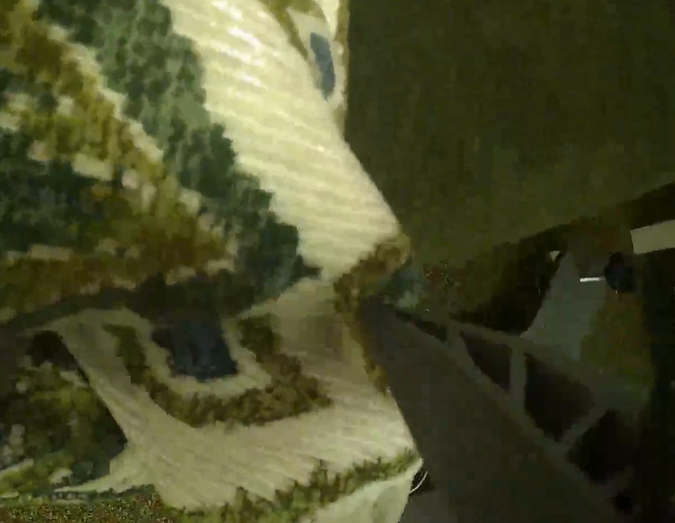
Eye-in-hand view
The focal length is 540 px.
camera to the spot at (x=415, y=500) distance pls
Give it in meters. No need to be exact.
0.69 m

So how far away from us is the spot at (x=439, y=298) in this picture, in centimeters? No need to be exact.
92 cm

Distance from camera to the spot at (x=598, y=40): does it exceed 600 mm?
no

